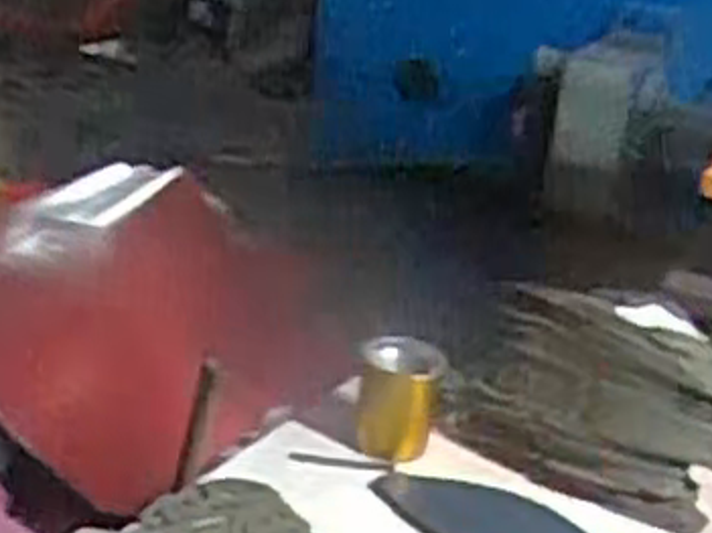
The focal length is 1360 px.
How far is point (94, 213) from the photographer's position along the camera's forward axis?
261.4 cm

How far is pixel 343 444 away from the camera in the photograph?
4.279ft

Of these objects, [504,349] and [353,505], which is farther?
[504,349]

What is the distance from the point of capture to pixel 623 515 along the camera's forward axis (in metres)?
1.22

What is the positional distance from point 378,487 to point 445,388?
0.430ft

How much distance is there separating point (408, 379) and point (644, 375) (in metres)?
0.22

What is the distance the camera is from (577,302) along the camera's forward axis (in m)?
1.26

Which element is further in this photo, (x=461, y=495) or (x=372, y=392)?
(x=372, y=392)

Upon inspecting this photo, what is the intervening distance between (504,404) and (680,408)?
0.19 m

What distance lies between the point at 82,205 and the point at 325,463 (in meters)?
1.52

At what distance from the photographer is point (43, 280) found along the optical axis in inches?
99.13

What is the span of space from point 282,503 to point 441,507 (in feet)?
0.46

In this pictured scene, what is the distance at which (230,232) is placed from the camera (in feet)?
8.46

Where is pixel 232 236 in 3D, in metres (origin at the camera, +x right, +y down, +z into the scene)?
(-0.234, -0.057, 2.580)

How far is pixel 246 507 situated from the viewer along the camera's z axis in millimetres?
1179

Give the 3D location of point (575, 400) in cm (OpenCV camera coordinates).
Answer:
(19.8, 12.1, 123.0)

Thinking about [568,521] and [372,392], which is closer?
[568,521]

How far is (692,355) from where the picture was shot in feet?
3.90

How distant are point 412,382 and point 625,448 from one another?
0.21 metres

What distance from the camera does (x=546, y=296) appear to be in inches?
51.92

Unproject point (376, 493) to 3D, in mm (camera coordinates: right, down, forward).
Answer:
(18, 203, 1216)
